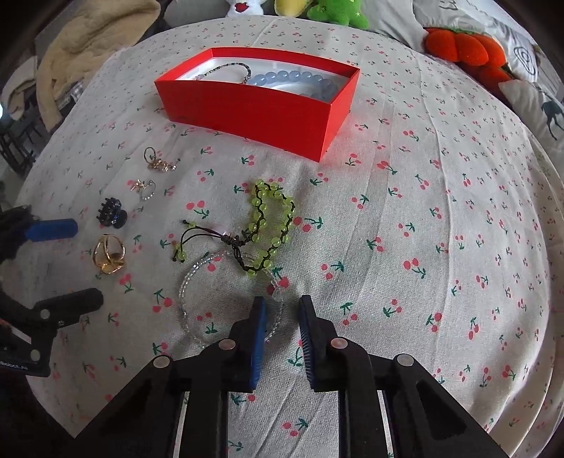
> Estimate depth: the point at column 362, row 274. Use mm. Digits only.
125
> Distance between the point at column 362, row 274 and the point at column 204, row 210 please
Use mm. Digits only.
113
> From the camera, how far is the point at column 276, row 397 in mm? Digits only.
91
